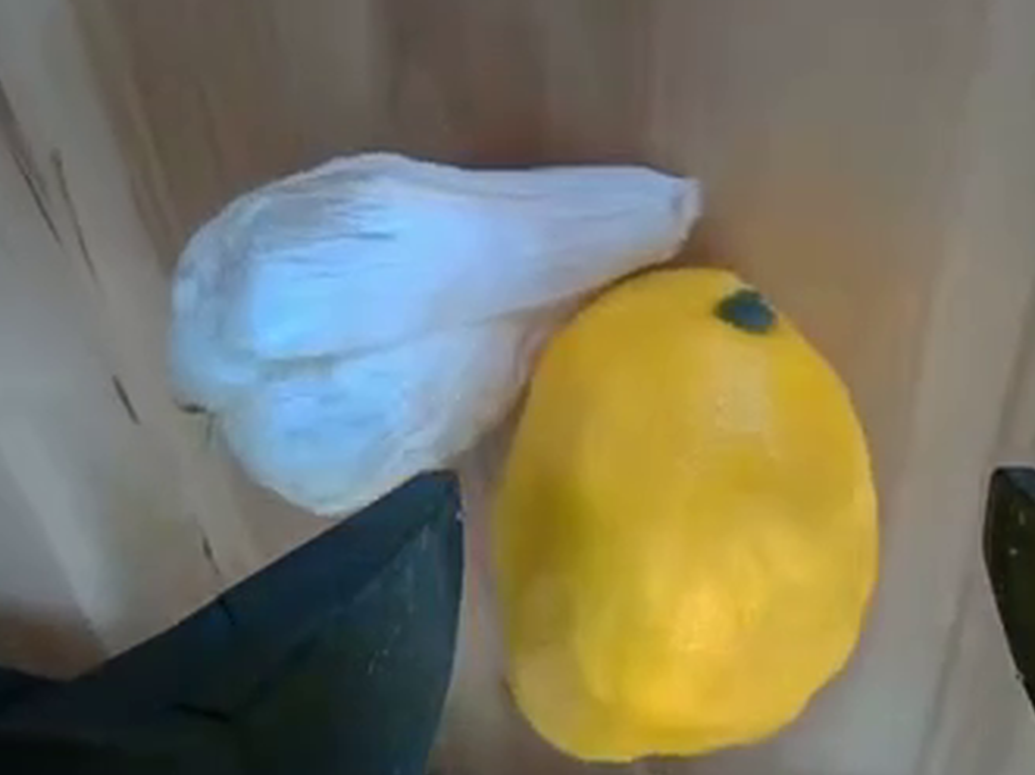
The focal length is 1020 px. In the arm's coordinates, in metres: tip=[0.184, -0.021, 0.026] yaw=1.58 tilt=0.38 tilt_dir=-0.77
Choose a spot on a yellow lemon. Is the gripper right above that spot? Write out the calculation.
Yellow lemon: at (686, 507)
Spot straight below the gripper: (745, 512)
Gap right in the picture ~ -0.006 m
Gap up in the picture ~ 0.000 m
Picture right, in the arm's axes = (cos(yaw), sin(yaw)) = (cos(1.58), sin(1.58)) = (-0.009, 1.000)
Picture up, in the arm's axes = (-sin(yaw), cos(yaw)) = (-1.000, -0.009)
Move = gap right * picture right + gap up * picture up = -0.006 * (-0.009, 1.000) + 0.000 * (-1.000, -0.009) = (0.000, -0.006) m
Target = tip + move = (0.184, -0.021) + (0.000, -0.006) = (0.184, -0.027) m
Distance to move = sqrt(0.000**2 + (-0.006)**2) = 0.006 m
Lined up (within 0.02 m)? 0.006 < 0.02, so yes
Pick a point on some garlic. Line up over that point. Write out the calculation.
Garlic: at (383, 276)
Spot straight below the gripper: (745, 512)
Gap right in the picture ~ -0.041 m
Gap up in the picture ~ 0.021 m
Picture right, in the arm's axes = (cos(yaw), sin(yaw)) = (cos(1.58), sin(1.58)) = (-0.009, 1.000)
Picture up, in the arm's axes = (-sin(yaw), cos(yaw)) = (-1.000, -0.009)
Move = gap right * picture right + gap up * picture up = -0.041 * (-0.009, 1.000) + 0.021 * (-1.000, -0.009) = (-0.021, -0.041) m
Target = tip + move = (0.184, -0.021) + (-0.021, -0.041) = (0.163, -0.062) m
Distance to move = sqrt((-0.021)**2 + (-0.041)**2) = 0.046 m
Lined up before moving (within 0.02 m)? 0.046 >= 0.02, so no
